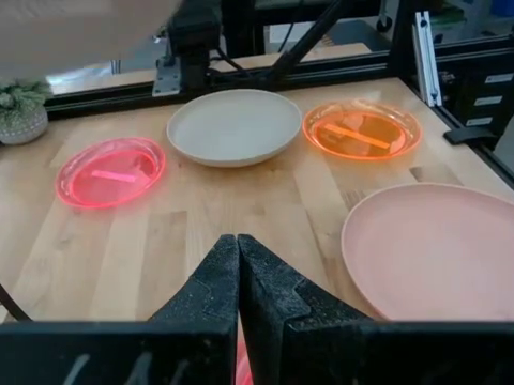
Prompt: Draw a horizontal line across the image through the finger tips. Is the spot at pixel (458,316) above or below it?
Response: below

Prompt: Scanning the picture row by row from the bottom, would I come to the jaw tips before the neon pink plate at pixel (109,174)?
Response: yes

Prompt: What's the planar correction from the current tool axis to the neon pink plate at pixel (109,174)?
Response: 14.8 cm to the left, 8.5 cm down

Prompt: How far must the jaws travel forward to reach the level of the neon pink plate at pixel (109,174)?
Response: 37.7 cm

